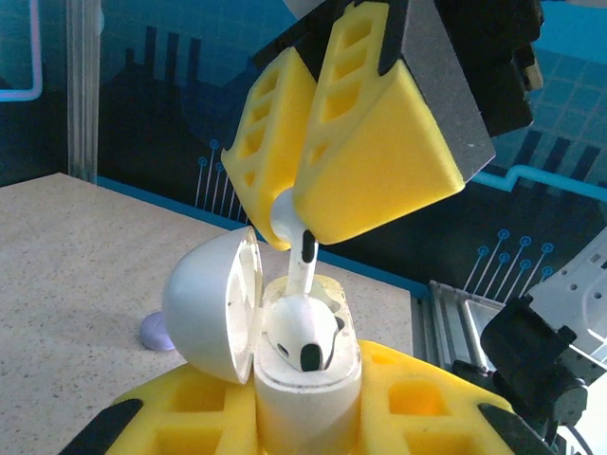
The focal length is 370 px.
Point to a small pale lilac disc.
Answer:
[158, 332]

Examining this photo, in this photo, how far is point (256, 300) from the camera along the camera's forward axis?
82 millimetres

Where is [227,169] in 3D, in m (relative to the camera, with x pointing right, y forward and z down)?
(-0.023, 0.111, -0.017)

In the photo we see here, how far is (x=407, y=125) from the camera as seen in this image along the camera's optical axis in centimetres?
7.9

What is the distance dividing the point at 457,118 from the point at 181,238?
56.8cm

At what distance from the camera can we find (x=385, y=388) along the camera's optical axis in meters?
0.065

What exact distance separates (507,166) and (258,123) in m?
0.584

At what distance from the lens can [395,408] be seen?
0.067m

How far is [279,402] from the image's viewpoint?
6.1cm

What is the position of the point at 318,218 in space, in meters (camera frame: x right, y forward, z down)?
(0.003, 0.082, -0.002)

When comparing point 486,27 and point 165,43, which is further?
point 165,43

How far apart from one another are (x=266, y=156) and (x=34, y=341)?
0.386 m

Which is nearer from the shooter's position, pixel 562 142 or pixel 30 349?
pixel 30 349

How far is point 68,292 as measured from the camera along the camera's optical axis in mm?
430

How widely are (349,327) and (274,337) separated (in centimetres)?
1.7

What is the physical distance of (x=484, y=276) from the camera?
0.649 metres

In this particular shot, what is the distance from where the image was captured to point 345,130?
7.8 cm
